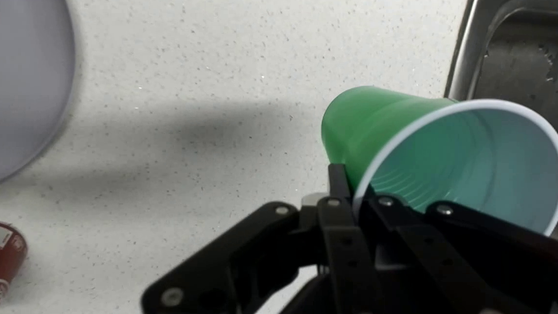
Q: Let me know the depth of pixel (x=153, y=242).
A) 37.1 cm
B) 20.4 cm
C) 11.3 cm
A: A)
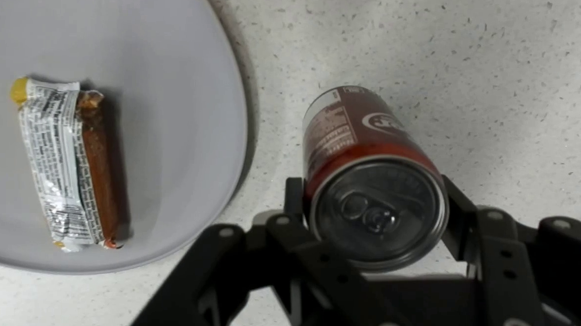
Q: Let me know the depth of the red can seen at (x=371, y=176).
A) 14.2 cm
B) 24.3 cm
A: A)
